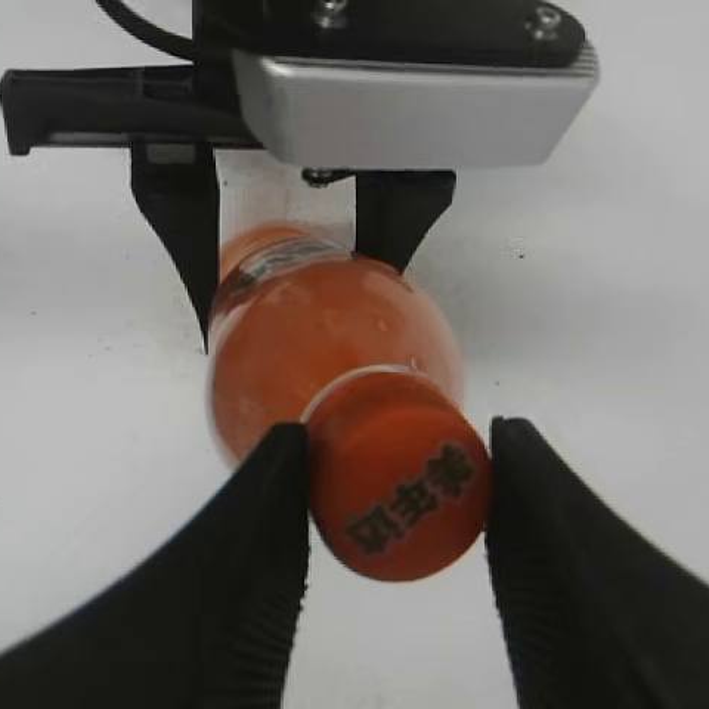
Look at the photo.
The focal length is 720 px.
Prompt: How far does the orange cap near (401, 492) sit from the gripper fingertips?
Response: 0.010m

